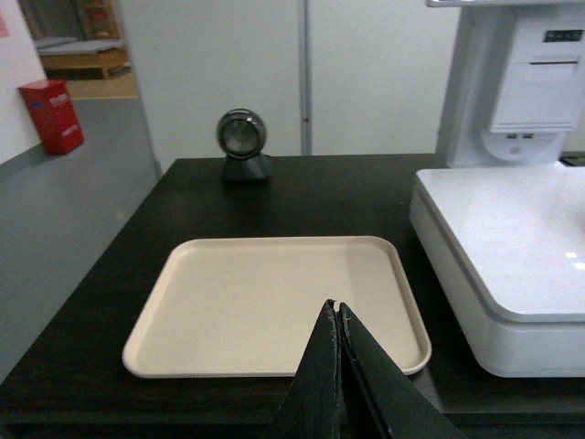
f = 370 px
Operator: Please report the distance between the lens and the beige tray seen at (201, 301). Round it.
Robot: Looks like 43cm.
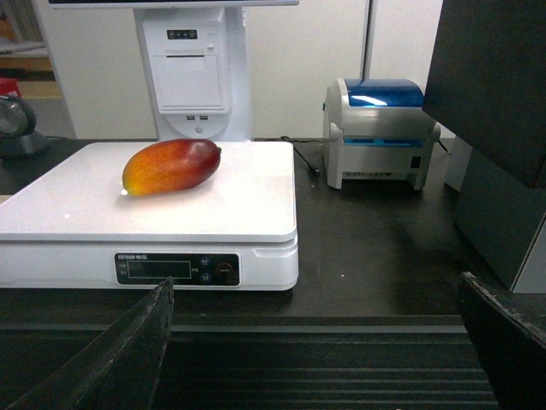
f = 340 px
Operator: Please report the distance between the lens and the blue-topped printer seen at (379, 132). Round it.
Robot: Looks like 57cm.
